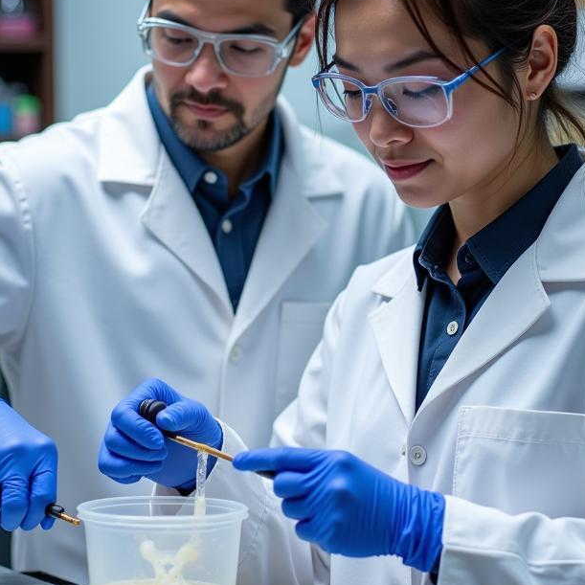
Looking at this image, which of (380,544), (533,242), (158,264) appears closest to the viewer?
(380,544)

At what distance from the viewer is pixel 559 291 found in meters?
1.43

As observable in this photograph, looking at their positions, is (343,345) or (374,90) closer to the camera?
(374,90)

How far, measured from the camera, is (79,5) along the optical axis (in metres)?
5.95

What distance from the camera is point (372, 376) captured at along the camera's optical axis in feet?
5.18

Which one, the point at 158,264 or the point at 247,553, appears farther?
the point at 158,264

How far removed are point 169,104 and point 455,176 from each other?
67 cm

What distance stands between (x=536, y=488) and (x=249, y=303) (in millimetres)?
746

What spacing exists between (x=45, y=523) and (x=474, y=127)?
0.68 metres

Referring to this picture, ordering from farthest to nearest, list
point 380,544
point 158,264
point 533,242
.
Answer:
point 158,264
point 533,242
point 380,544

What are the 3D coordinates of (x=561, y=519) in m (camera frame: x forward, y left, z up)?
(1.25, -0.25, -0.21)

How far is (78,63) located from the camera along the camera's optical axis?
236 inches

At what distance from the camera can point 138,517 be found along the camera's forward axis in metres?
1.23

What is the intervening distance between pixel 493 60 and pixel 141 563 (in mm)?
641

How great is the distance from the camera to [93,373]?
1.97 m

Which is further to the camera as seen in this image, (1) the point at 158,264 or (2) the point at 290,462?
(1) the point at 158,264

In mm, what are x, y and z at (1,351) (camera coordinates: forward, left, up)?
(2048, 447, -91)

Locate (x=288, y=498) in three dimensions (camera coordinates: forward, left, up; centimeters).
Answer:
(123, 0, -19)

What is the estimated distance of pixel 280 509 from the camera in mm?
1557

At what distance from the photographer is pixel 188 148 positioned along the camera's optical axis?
2094 millimetres

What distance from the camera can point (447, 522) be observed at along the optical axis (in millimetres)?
1214

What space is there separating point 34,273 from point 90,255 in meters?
0.09

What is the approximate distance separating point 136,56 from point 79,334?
168 inches
